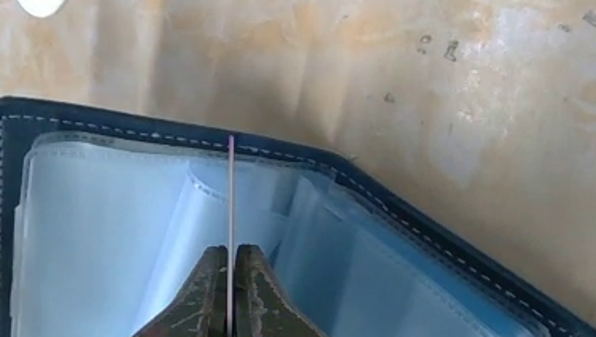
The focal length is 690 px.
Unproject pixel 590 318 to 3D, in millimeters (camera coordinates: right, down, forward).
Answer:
(55, 28, 133)

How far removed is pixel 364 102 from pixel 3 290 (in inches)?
4.16

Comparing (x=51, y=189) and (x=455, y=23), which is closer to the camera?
(x=455, y=23)

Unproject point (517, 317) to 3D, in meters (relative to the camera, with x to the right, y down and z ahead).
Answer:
(0.043, 0.029, 0.138)

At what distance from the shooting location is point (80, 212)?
0.17 m

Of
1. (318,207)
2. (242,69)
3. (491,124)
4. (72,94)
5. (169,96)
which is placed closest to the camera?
(491,124)

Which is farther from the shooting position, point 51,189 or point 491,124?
point 51,189

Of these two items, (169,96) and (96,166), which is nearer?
(96,166)

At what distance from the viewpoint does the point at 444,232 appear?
0.15m

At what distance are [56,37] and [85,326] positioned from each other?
129mm

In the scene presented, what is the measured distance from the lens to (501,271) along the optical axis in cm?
14.2

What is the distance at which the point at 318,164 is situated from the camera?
16.8 cm

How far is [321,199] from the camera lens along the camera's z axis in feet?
0.53

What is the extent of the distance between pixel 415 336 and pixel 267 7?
0.09m

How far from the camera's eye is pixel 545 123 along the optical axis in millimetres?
133

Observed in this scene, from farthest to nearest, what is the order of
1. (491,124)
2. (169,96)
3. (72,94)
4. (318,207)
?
(72,94), (169,96), (318,207), (491,124)

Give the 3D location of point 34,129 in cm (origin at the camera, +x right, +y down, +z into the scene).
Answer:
(-6.2, -0.9, 15.7)

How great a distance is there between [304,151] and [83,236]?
0.196 feet

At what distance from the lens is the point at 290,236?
0.553 feet

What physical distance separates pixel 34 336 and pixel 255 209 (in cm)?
7.4

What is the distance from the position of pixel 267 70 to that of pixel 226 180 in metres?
0.04

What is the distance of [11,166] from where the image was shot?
16.1cm

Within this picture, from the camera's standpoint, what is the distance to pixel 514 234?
0.14m
